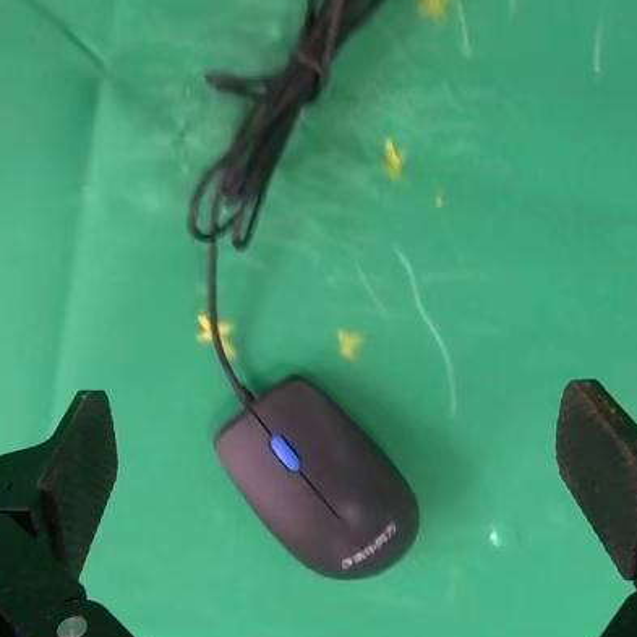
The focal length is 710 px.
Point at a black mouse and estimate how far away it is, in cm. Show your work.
Location: (321, 483)
Edge pixels: (269, 529), (370, 440)
Size in the image = √((370 − 269)² + (529 − 440)²) = 135 px
Actual size ≈ 5.7 cm
Distance = focal length × actual size / size in the image = 710 × 5.7 / 135 = 30.0 cm
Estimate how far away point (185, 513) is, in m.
0.307
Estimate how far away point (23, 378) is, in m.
0.270
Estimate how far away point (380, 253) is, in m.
0.279
